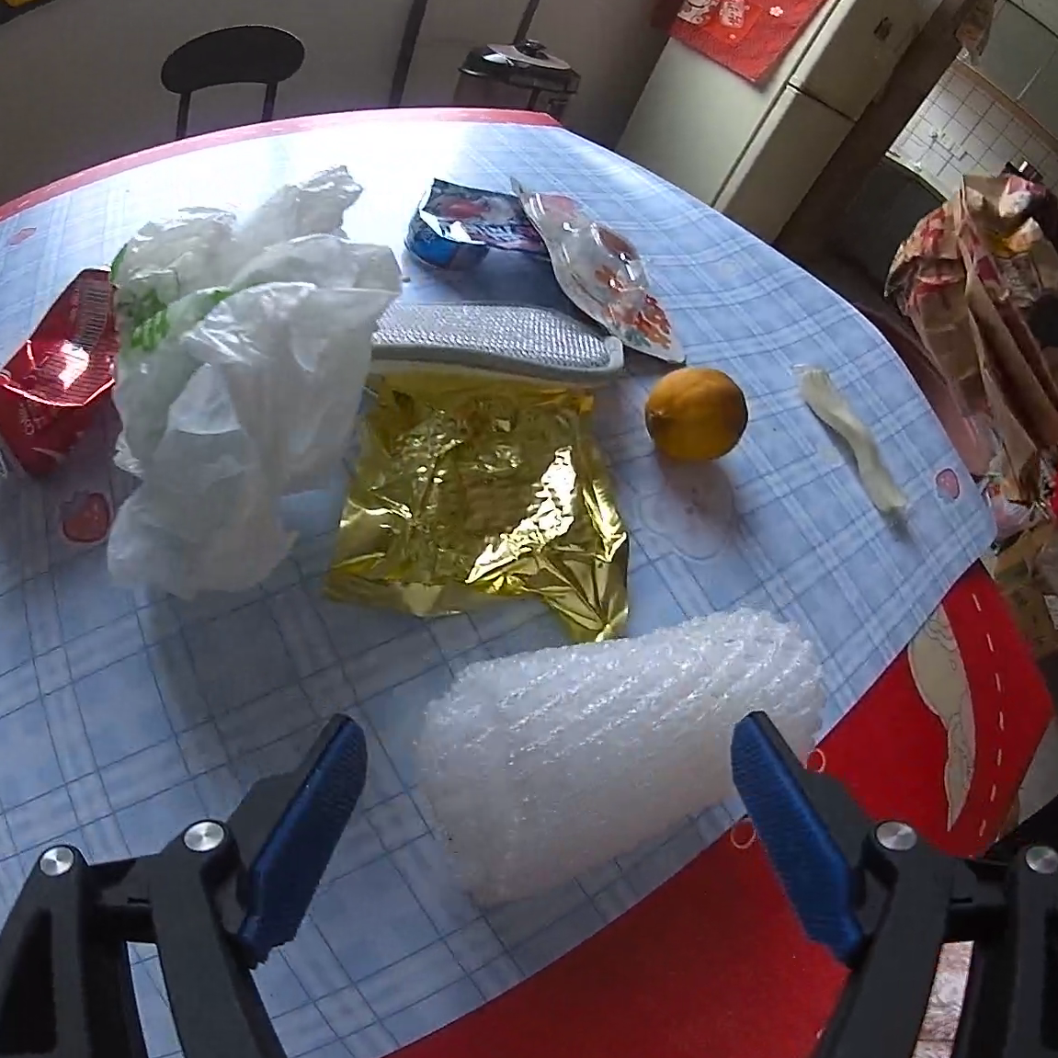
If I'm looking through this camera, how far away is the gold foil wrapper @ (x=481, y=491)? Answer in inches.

Around 9 inches.

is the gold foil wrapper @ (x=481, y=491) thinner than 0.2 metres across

yes

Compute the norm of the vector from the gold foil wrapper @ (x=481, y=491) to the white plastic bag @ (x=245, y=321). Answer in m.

About 0.12 metres, straight-line.

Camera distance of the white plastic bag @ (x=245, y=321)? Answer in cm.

I'd estimate 12 centimetres.

